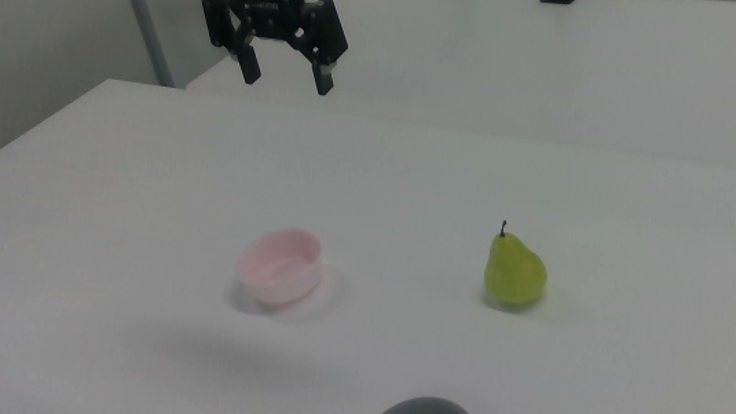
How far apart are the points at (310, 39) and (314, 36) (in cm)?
0.8
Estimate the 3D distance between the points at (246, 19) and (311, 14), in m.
0.08
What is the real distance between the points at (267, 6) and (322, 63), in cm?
7.8
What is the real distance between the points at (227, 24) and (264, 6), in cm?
8.2
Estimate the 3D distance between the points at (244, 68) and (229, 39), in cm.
3.4
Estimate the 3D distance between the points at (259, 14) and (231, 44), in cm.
6.1
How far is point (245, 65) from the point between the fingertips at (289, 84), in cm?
5.1
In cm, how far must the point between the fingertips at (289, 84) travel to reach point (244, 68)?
5.1
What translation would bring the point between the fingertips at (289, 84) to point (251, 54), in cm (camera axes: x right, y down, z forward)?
-4.2, -3.3, 0.2
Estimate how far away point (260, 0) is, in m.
0.80
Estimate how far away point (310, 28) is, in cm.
84.8
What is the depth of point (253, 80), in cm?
91.0
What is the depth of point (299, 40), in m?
0.83
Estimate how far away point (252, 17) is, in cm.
83.2
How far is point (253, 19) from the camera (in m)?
0.83
